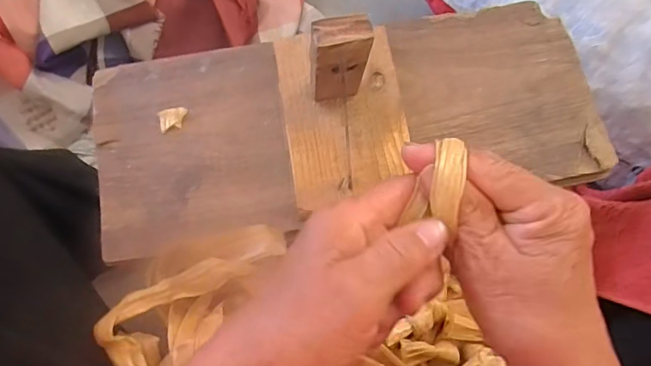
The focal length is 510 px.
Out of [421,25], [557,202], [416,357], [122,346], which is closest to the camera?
[557,202]

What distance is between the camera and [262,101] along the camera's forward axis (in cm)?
40.5

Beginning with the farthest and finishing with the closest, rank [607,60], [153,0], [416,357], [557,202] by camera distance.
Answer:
[153,0] → [607,60] → [416,357] → [557,202]

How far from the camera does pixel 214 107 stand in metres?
0.40

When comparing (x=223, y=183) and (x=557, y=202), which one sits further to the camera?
(x=223, y=183)

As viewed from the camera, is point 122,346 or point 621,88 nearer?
point 122,346

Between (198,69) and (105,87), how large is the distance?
7.3 centimetres

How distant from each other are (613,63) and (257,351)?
0.50 meters

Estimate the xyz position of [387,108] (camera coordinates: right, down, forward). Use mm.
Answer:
(46, -56, 383)

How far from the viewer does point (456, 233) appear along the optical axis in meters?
0.24

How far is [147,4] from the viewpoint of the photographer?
0.67 metres

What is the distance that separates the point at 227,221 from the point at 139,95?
0.411 feet

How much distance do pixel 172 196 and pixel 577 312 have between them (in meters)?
0.28

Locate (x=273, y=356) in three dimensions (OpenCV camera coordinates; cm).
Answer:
(-2.1, 6.8, 20.4)

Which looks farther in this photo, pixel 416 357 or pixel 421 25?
pixel 421 25

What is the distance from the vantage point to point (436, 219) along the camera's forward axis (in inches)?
9.41

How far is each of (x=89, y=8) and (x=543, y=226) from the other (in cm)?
58.4

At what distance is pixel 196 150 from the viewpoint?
39.5 cm

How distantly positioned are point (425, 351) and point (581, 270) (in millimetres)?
168

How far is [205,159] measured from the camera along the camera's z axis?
0.39m

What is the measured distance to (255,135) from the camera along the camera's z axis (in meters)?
0.40

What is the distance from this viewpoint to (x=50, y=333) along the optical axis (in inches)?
11.68

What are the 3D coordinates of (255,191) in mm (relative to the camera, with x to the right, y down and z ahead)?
(-53, 6, 391)
